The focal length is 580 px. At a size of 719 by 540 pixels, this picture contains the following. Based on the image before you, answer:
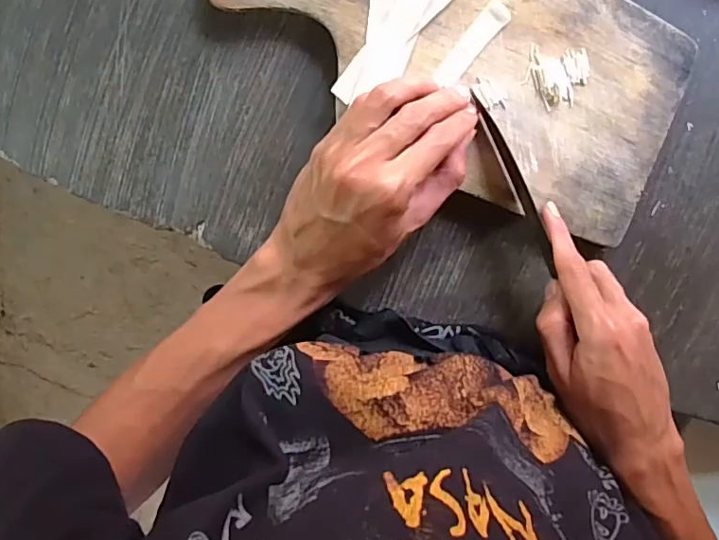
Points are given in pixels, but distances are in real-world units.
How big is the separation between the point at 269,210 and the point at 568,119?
0.204 m

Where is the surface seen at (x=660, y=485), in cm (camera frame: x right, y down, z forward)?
(19.3, 14.7, 32.6)

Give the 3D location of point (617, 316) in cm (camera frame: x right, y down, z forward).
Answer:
(15.4, 3.1, 32.5)

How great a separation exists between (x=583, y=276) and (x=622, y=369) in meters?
0.062

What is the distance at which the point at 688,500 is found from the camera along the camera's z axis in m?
0.334

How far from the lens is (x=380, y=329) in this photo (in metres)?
0.376

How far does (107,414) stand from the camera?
355mm

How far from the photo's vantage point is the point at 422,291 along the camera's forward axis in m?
0.395

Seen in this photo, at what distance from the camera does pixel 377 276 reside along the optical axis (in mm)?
392

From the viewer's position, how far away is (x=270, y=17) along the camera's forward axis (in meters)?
0.335

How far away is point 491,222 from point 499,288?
4.8 cm

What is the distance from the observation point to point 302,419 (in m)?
0.300

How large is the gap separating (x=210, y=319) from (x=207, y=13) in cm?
19.3

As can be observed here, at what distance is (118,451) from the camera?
35.7 cm

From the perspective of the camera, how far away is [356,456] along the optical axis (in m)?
0.289

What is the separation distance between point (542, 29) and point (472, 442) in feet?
0.819

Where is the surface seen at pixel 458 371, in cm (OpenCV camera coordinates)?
(5.5, 5.8, 32.1)
